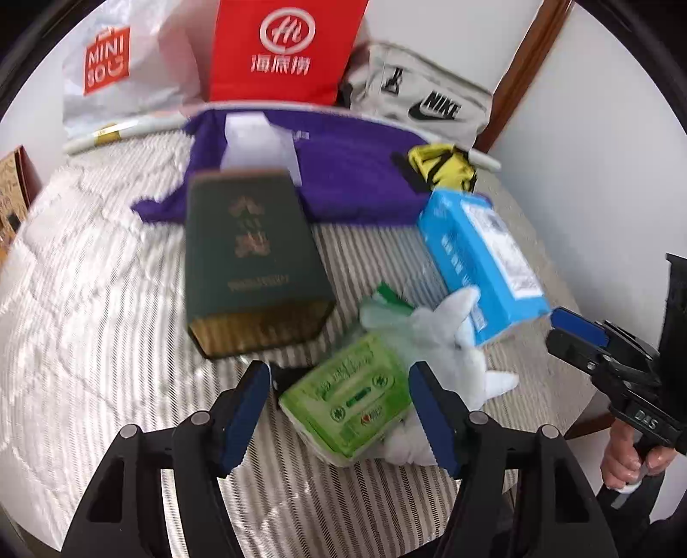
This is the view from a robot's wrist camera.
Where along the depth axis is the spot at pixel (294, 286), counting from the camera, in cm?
13.0 centimeters
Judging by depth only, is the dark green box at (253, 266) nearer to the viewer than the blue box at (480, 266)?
Yes
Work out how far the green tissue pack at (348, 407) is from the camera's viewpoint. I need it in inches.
5.6 inches
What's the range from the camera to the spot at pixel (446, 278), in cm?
25.0 centimeters
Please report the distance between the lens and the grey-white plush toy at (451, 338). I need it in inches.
7.6 inches
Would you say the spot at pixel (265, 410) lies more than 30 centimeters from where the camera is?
No
